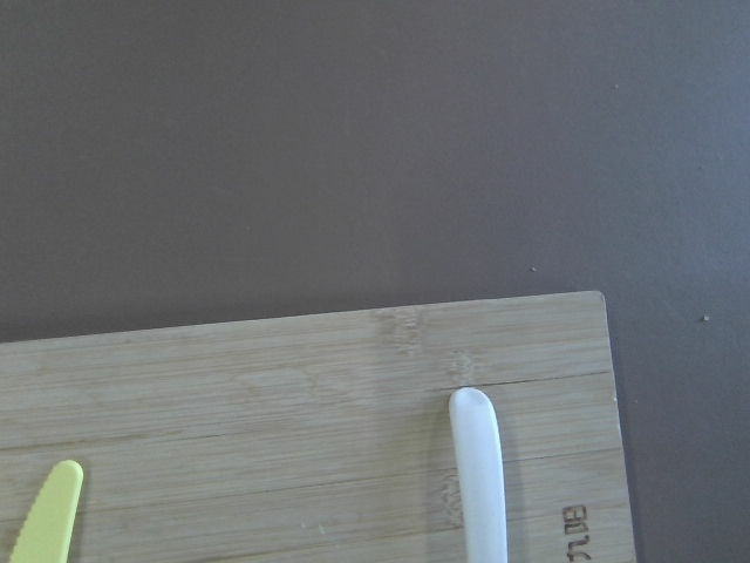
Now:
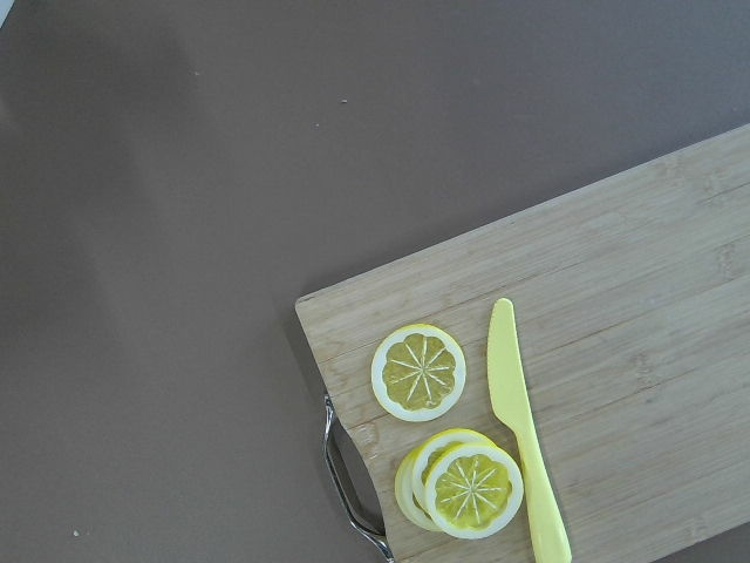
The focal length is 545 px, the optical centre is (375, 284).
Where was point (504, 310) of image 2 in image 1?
[64, 481]
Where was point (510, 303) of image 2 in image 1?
[80, 471]
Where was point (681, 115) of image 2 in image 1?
[454, 255]
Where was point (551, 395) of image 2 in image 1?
out of view
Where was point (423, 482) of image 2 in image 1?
out of view
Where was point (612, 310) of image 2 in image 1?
[251, 527]
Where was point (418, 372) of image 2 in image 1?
out of view
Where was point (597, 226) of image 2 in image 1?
[264, 385]
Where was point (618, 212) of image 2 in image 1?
[303, 372]
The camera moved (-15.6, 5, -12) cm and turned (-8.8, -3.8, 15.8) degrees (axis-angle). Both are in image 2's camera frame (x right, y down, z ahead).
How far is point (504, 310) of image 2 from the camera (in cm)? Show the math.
In image 1: (64, 481)
Lens distortion: small
Without the rotation = (64, 481) rotated by (8.8, 3.8, -15.8) degrees = (172, 452)
Parallax in x = 172 - 504 = -332 px
Pixels from centre = 172 - 375 = -203 px
Depth = (focal length * move right - pixels from centre * move ahead) / parallax = (545 * (-15.6) - (-203) * (-12)) / (-332) = (-8502 - 2436) / (-332) = -10938 / (-332) = 32.9 cm
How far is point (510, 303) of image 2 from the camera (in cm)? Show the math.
In image 1: (80, 471)
Lens distortion: small
Without the rotation = (80, 471) rotated by (8.8, 3.8, -15.8) degrees = (183, 440)
Parallax in x = 183 - 510 = -327 px
Pixels from centre = 183 - 375 = -192 px
Depth = (focal length * move right - pixels from centre * move ahead) / parallax = (545 * (-15.6) - (-192) * (-12)) / (-327) = (-8502 - 2304) / (-327) = -10806 / (-327) = 33.0 cm
